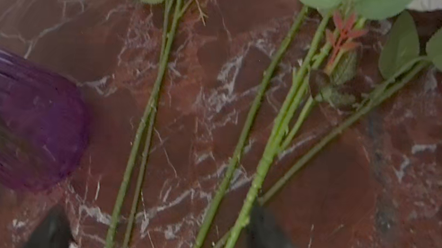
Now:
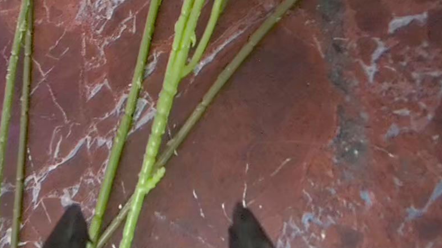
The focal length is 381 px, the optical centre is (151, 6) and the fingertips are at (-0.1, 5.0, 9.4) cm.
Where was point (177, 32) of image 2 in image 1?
[276, 124]
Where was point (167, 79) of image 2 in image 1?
[267, 151]
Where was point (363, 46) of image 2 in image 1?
[395, 159]
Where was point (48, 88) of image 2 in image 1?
[164, 150]
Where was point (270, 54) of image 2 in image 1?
[332, 154]
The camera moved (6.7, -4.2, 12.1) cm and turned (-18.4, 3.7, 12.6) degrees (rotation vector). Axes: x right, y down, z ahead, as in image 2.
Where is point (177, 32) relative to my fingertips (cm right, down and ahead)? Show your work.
Same point in image 1: (276, 124)
Lens distortion: small
With the camera's turn undone = (276, 124) rotated by (18.4, -3.7, -12.6) degrees = (254, -28)
Disparity in x = 254 - 177 = 77 px
Pixels from centre = 254 - 151 = 103 px
Depth = (focal length * move right - pixels from centre * move ahead) / disparity = (381 * 6.7 - 103 * 12.1) / 77 = (2552.7 - 1246.3) / 77 = 1306.4 / 77 = 17.0 cm
Right of the camera = (x - centre x) * depth / focal length = (177 - 151) * 17.0 / 381 = 1.2 cm
Down from the camera = (y - centre y) * depth / focal length = (32 - 6) * 17.0 / 381 = 1.2 cm
From the fingertips = (right, down, depth) - fingertips = (1.2, 1.2, 17.0) - (-0.1, 5.0, 9.4) = (1.3, -3.8, 7.6) cm
Between the fingers? no
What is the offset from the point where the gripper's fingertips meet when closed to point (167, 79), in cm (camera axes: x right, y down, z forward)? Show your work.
Same point in image 1: (267, 151)
Lens distortion: small
With the camera's turn undone = (267, 151) rotated by (18.4, -3.7, -12.6) degrees = (249, -2)
Disparity in x = 249 - 167 = 82 px
Pixels from centre = 249 - 151 = 98 px
Depth = (focal length * move right - pixels from centre * move ahead) / disparity = (381 * 6.7 - 98 * 12.1) / 82 = (2552.7 - 1185.8) / 82 = 1366.9 / 82 = 16.7 cm
Right of the camera ≈ 0.7 cm
Down from the camera ≈ 3.0 cm
From the fingertips = (right, down, depth) - fingertips = (0.7, 3.0, 16.7) - (-0.1, 5.0, 9.4) = (0.8, -2.0, 7.3) cm
Between the fingers? no
